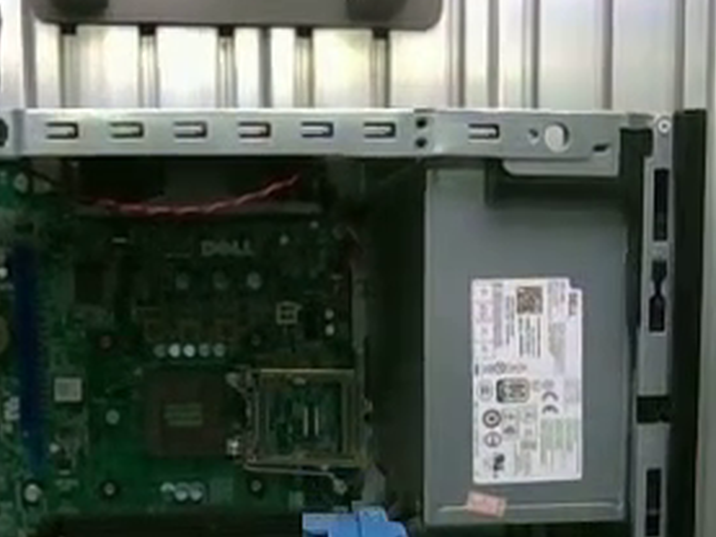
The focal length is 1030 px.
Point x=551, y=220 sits 15.3 in from the camera.
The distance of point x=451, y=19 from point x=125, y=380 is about 9.8 in.
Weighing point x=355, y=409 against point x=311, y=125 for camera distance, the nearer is point x=311, y=125.
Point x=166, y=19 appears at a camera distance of 20.5 in.
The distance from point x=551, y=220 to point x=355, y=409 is 6.7 in.
